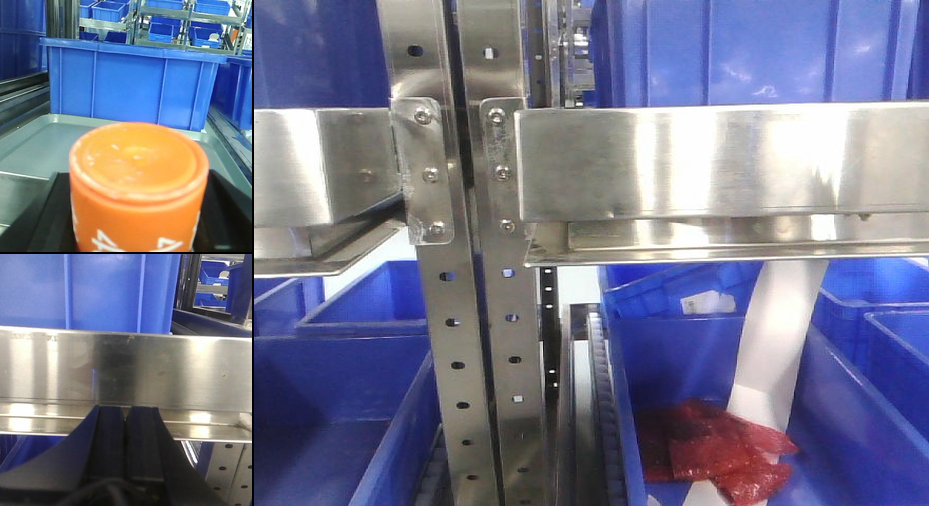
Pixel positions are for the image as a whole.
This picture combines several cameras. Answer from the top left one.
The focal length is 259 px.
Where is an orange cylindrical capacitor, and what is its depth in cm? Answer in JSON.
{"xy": [139, 168], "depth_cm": 8.1}
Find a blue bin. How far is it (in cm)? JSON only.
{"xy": [130, 84], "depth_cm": 51.4}
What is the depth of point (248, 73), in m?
0.64
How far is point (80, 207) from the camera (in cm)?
7.7
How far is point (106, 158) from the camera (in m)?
0.08
